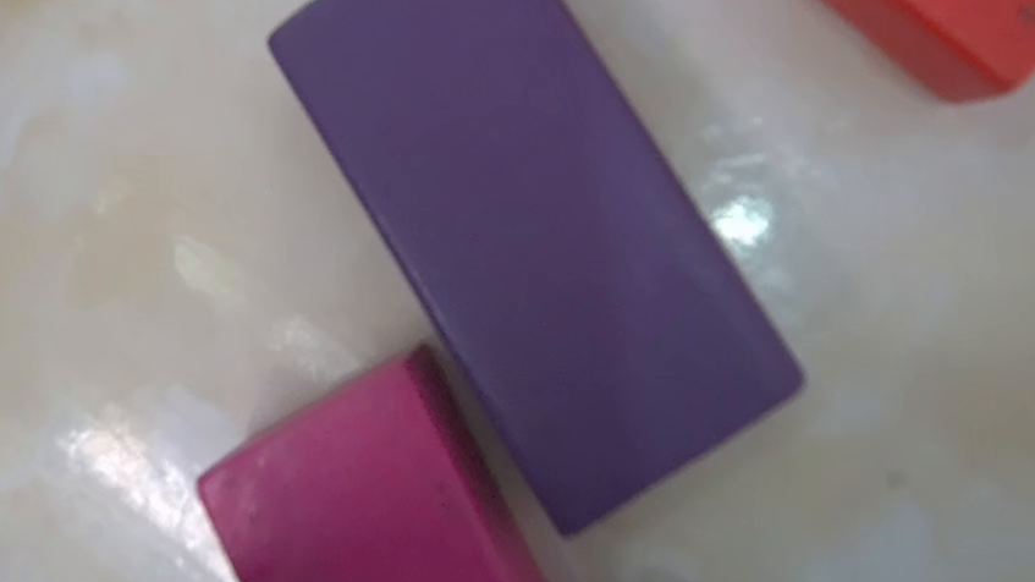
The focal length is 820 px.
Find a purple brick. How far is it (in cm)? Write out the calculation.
Position in the image: (600, 323)
Opposite edges: (410, 280), (644, 129)
Size in the image = √((644 - 410)² + (280 - 129)²) = 278 px
Physical size ≈ 2.9 cm
Distance = focal length · physical size / size in the image = 820 · 2.9 / 278 = 8.6 cm
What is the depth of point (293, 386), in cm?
10.6
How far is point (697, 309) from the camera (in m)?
0.083
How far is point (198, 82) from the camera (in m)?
0.109
